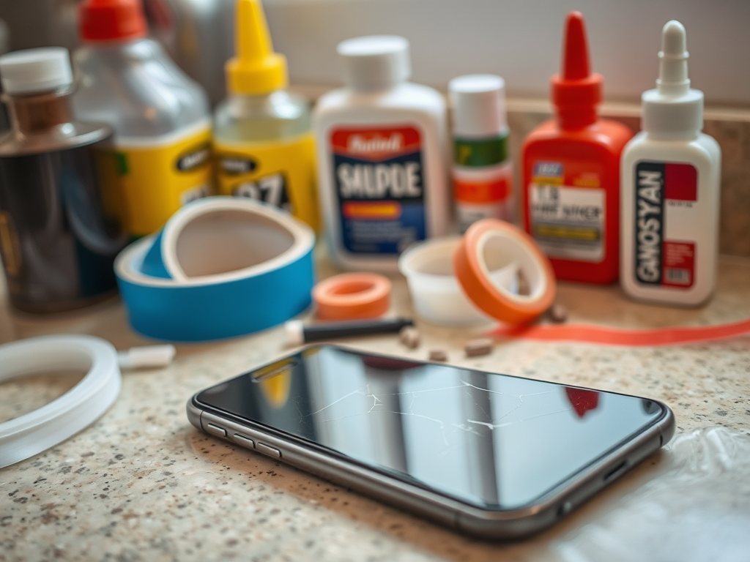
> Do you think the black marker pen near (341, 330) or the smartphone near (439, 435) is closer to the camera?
smartphone
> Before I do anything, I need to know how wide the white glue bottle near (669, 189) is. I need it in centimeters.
3.6
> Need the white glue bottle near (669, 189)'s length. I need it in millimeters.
105
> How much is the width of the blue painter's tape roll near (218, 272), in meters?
0.078
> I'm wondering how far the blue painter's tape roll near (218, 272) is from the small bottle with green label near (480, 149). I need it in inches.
4.8
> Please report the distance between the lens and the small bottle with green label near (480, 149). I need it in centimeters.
54.4
